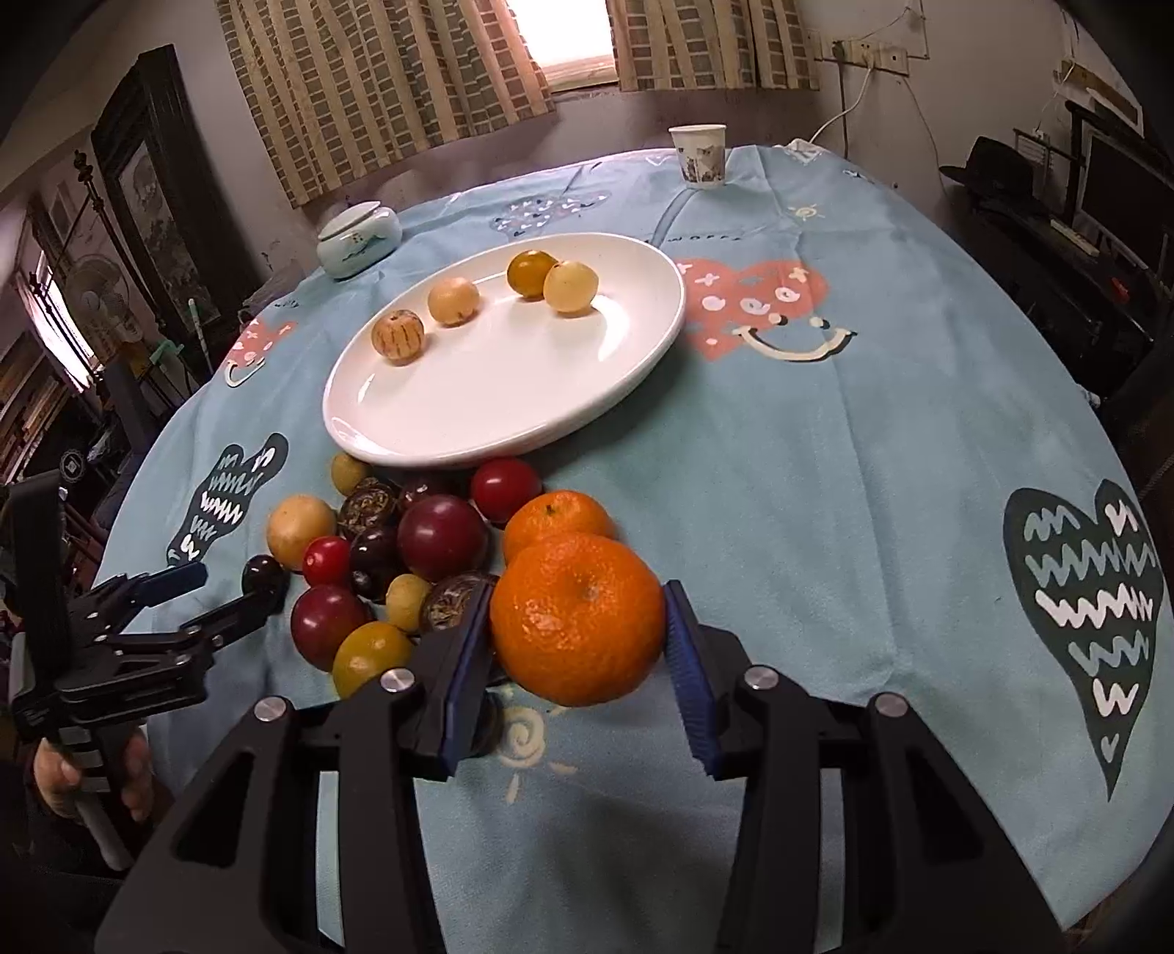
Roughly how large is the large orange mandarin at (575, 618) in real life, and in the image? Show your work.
Physical size ≈ 4.3 cm
Endpoints: (493, 633), (663, 604)
Size in pixels = sqrt((663 - 493)^2 + (633 - 604)^2) = 172 px
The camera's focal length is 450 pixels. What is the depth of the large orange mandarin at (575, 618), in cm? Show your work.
Distance = focal length * physical size / size in pixels = 450 * 4.3 / 172 = 11.2 cm
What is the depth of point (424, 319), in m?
0.35
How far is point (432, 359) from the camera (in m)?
0.32
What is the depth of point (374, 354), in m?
0.33
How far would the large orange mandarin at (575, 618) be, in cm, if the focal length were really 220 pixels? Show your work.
Distance = focal length * physical size / size in pixels = 220 * 4.3 / 172 = 5.5 cm
